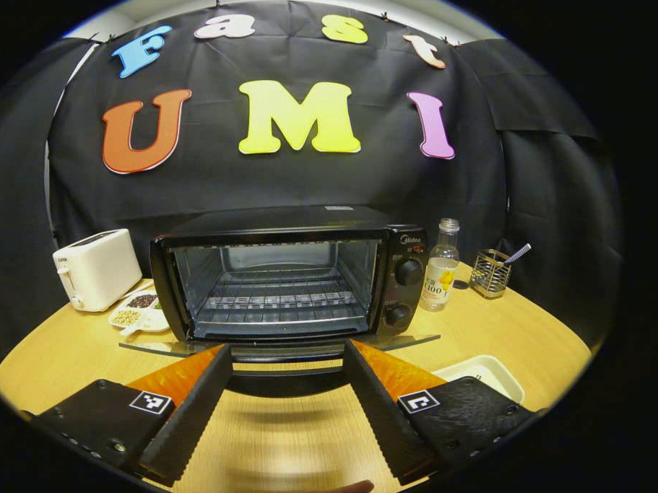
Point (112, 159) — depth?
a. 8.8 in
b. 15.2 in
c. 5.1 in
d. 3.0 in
b.
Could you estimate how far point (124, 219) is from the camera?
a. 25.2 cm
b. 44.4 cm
b.
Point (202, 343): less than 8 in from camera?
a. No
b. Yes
a.
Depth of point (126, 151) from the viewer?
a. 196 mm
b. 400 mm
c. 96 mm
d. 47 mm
b.
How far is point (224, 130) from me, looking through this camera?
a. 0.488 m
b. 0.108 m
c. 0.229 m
a.
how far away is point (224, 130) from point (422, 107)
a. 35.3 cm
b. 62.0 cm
b.
